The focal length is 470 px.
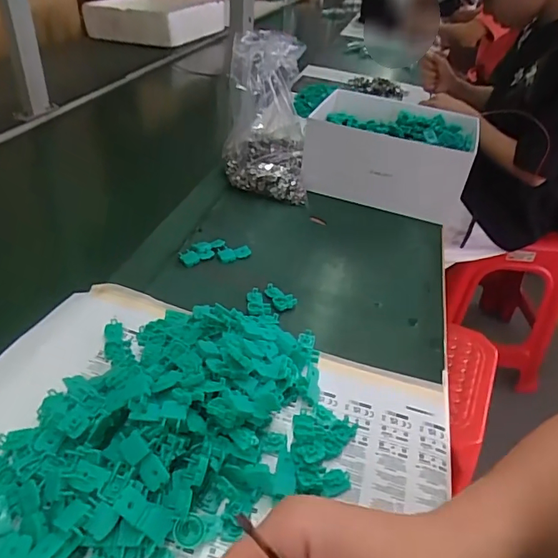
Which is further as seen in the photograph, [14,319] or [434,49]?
[434,49]

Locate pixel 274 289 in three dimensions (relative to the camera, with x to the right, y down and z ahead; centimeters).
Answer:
(-0.6, 1.3, 56.5)

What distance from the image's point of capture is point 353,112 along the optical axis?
2.920 ft

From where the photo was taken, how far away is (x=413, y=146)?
0.678 meters

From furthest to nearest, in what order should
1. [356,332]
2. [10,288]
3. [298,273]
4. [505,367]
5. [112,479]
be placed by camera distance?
[505,367] > [10,288] > [298,273] > [356,332] > [112,479]

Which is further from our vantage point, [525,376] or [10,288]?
[525,376]

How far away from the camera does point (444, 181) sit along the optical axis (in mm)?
716

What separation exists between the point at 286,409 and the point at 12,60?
85.0 centimetres

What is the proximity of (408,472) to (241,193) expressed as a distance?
0.495 metres

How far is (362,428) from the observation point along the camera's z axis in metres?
0.427

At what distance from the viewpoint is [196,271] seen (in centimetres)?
59.3

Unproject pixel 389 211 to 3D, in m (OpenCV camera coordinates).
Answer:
(0.179, -0.110, 0.769)

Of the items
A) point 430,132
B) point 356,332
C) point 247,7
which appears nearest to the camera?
point 356,332

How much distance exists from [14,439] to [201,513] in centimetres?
16.1

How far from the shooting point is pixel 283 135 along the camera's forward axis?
2.614 ft

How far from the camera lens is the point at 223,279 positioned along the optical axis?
596mm

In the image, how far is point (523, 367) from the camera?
4.567 feet

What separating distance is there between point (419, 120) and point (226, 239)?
440 mm

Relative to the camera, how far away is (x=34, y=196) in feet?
3.450

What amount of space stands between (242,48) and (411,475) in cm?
55.7

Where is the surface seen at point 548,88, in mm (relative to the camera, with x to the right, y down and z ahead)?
(539, -382, 946)

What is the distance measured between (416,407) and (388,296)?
0.160m

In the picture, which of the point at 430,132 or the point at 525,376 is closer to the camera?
the point at 430,132
